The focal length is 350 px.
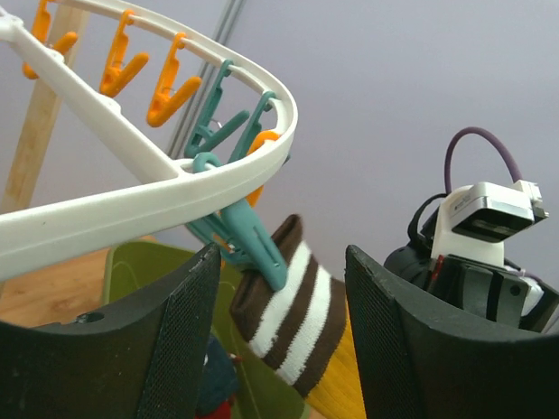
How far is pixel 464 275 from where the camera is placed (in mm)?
244

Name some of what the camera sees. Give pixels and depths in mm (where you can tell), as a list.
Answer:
- teal clip [251, 247]: 181 mm
- tilted hanger [125, 211]

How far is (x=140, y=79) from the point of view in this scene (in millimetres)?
781

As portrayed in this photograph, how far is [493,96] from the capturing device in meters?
0.726

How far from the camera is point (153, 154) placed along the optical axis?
151mm

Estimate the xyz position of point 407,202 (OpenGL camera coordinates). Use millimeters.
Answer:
(297, 16, -811)

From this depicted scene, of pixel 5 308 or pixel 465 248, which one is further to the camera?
pixel 5 308

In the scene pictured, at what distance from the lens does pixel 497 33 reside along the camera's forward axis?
0.712 metres

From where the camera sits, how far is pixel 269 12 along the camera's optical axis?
34.09 inches

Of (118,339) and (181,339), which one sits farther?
(181,339)

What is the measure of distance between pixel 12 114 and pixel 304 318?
0.621 metres

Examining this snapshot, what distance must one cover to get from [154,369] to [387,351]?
0.184 ft

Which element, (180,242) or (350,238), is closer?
(350,238)

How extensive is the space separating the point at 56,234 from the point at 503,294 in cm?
26.9

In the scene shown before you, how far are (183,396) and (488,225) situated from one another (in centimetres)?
23.9

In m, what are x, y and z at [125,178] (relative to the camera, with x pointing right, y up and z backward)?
(-0.390, 0.079, -0.891)

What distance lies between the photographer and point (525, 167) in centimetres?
72.2

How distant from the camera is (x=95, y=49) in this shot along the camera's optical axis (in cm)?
64.6
